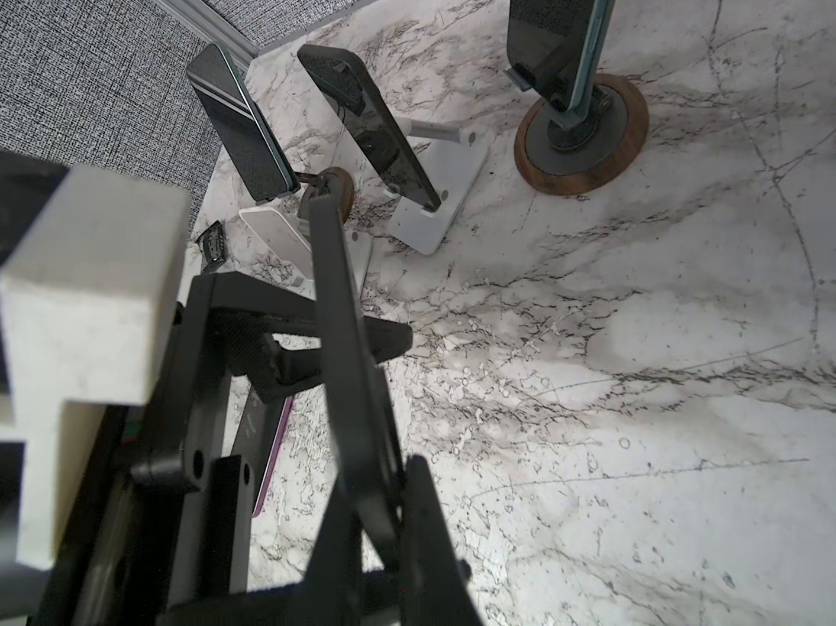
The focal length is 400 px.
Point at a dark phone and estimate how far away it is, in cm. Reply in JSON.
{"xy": [335, 68], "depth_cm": 25.1}
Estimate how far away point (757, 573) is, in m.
0.188
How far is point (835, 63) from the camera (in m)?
0.223
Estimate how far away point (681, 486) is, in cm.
21.3
